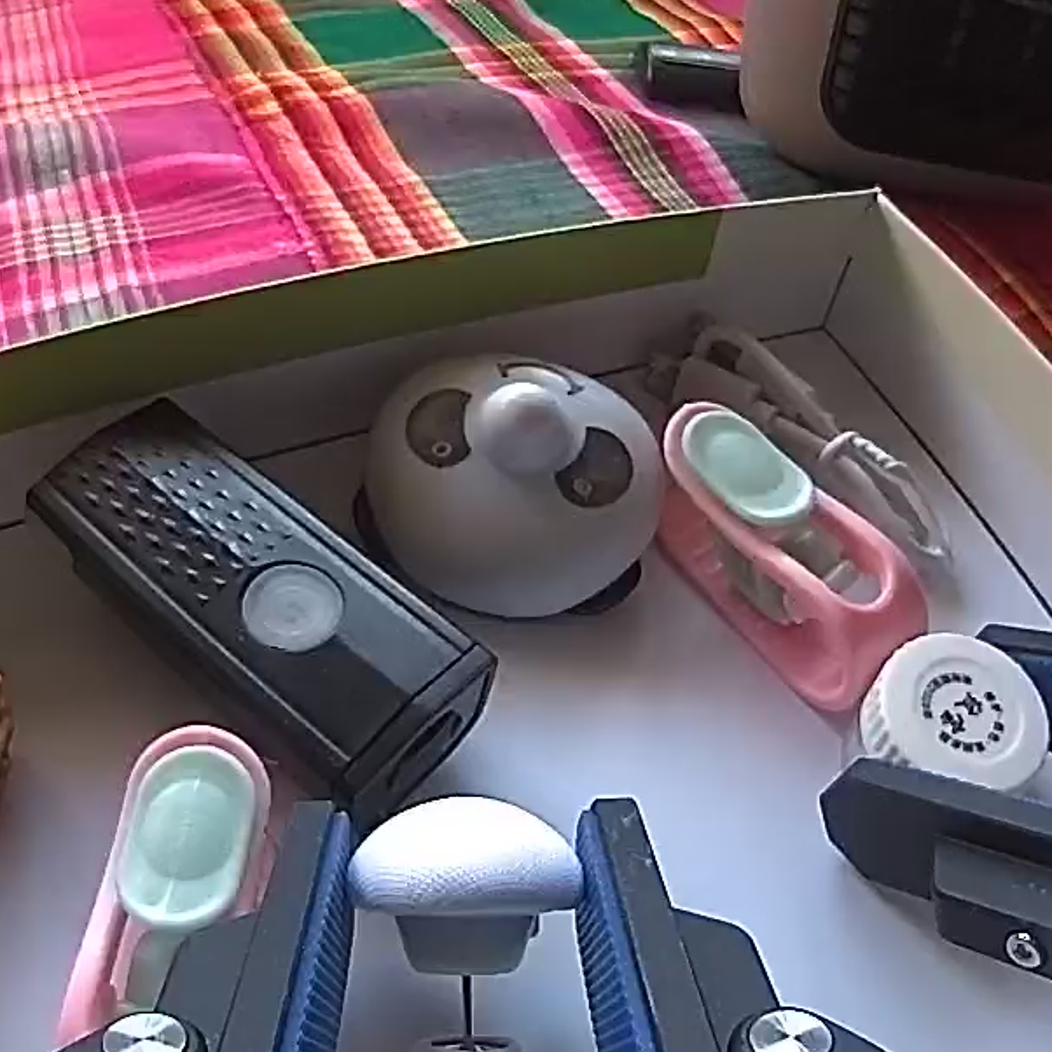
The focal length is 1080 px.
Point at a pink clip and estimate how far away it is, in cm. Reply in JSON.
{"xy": [736, 526], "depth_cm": 15.3}
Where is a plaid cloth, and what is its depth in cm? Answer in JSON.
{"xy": [173, 93], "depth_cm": 25.5}
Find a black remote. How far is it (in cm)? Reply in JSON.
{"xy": [357, 684], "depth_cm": 12.7}
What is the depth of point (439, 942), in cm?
11.0
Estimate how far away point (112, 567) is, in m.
0.136
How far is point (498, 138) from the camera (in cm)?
24.8
